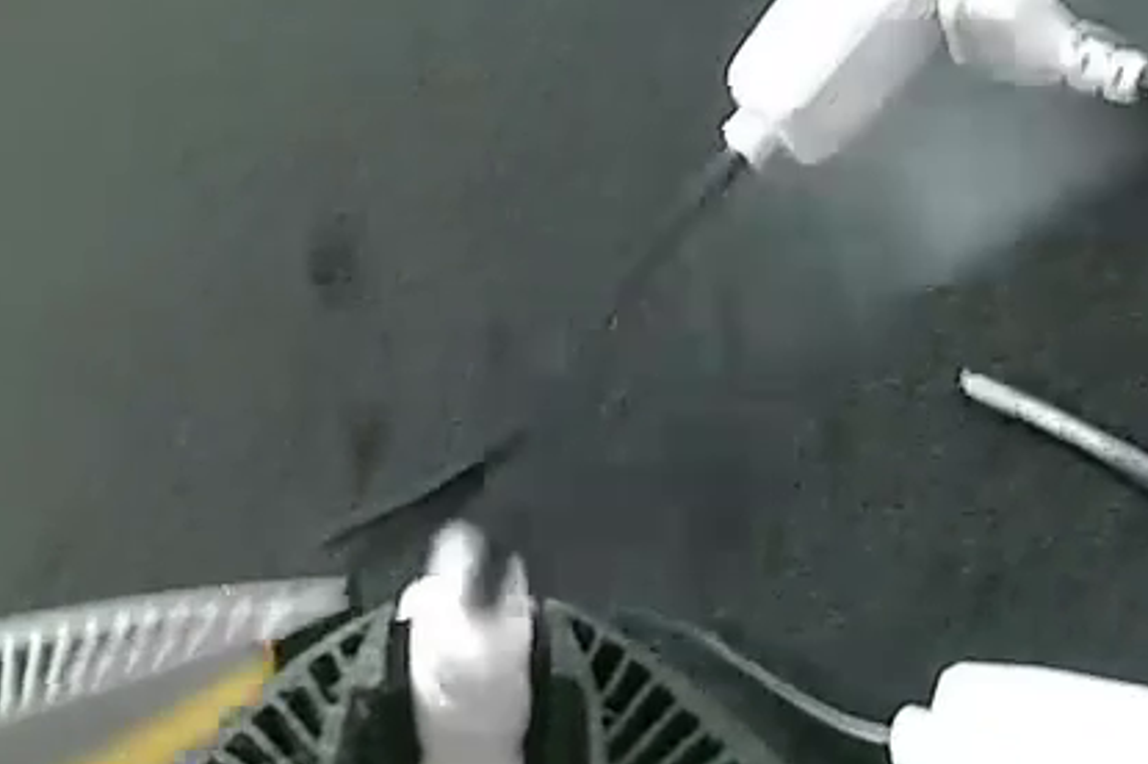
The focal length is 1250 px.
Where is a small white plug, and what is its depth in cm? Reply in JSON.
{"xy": [471, 721], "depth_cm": 12.5}
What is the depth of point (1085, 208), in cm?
23.1
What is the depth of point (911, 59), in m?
0.255
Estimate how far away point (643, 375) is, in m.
0.275
